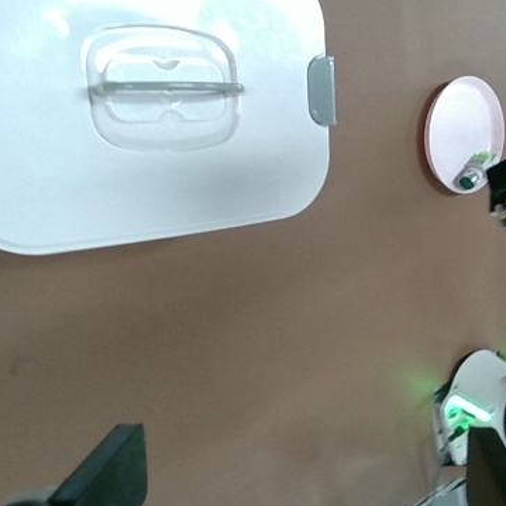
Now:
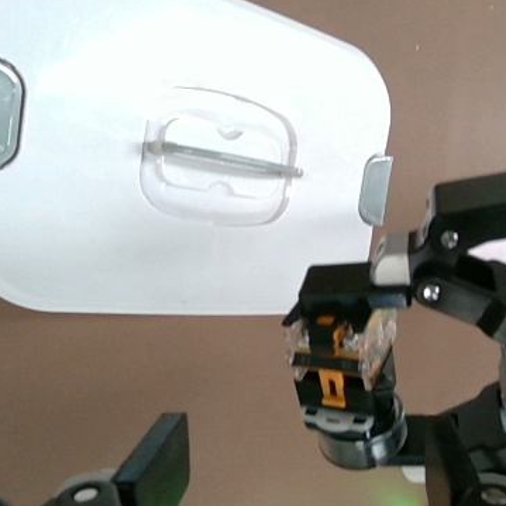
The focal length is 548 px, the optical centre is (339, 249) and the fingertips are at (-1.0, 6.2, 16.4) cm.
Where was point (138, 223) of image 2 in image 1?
[104, 162]
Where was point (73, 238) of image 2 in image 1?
[49, 186]
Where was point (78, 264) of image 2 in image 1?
[60, 208]
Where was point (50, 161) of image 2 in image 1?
[7, 120]
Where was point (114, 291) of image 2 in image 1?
[100, 226]
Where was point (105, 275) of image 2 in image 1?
[87, 214]
